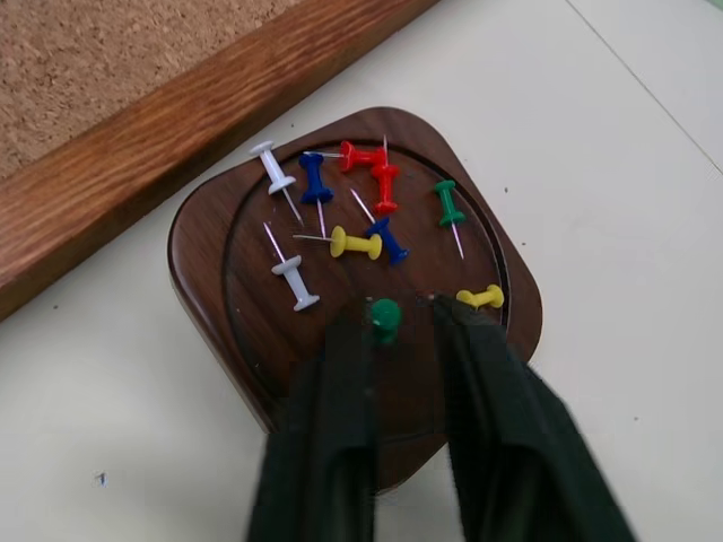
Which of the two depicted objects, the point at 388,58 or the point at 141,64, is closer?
the point at 141,64

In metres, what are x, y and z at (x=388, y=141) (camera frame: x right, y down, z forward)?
(0.010, -0.040, 0.136)

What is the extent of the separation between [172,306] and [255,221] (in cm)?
3.0

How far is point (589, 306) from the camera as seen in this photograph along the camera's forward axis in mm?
168

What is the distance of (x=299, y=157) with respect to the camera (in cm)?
12.4

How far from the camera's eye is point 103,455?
0.098 m

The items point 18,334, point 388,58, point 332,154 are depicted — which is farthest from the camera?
point 388,58

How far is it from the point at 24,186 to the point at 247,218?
4.8 centimetres

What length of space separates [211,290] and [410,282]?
0.055 metres

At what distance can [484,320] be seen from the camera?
0.080 m

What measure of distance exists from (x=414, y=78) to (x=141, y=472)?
14.8cm

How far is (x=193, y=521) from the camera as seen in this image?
100mm

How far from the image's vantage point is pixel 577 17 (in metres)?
0.206

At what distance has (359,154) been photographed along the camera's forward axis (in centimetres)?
13.0

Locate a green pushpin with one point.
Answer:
(386,316)

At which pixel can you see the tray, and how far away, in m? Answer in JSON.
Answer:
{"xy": [227, 282], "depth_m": 0.108}

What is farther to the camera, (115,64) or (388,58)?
(388,58)

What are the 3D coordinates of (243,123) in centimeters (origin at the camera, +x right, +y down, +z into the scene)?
(-3.0, -3.9, 11.8)

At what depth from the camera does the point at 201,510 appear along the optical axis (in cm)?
10.2
